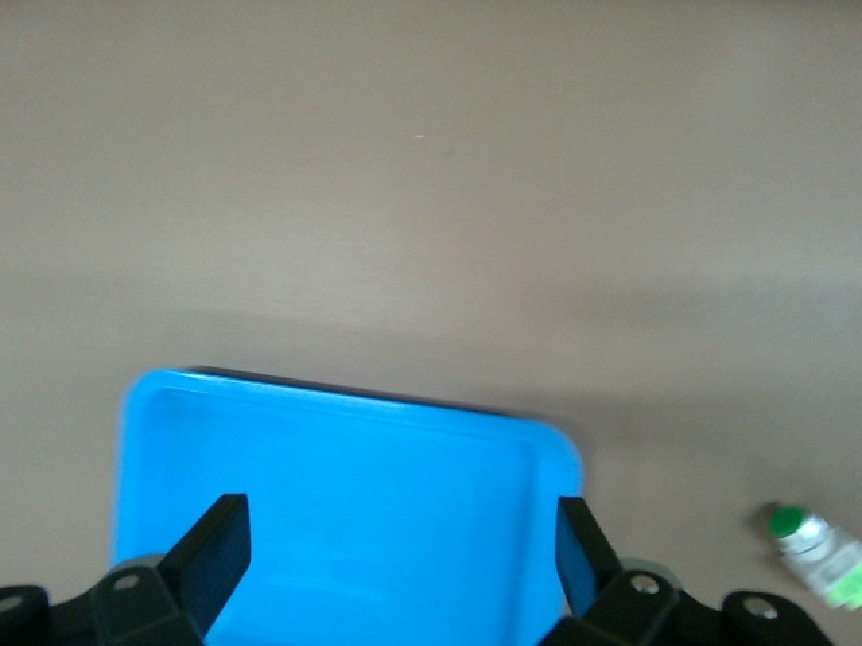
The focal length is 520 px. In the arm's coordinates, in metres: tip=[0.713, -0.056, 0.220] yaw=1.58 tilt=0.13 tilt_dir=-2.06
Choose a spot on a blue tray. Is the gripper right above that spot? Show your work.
Blue tray: at (402, 517)
Going straight down, the gripper lands at: (452, 413)
Gap right in the picture ≈ -0.043 m
Gap up in the picture ≈ -0.086 m
Picture right, in the arm's axes = (cos(yaw), sin(yaw)) = (cos(1.58), sin(1.58)) = (-0.009, 1.000)
Picture up, in the arm's axes = (-sin(yaw), cos(yaw)) = (-1.000, -0.009)
Move = gap right × picture right + gap up × picture up = -0.043 × (-0.009, 1.000) + (-0.086) × (-1.000, -0.009) = (0.086, -0.042) m
Target = tip + move = (0.713, -0.056) + (0.086, -0.042) = (0.799, -0.098) m
Distance to move = √(0.086² + (-0.042)²) = 0.096 m
Lined up (within 0.02 m)? 0.096 ≥ 0.02, so no
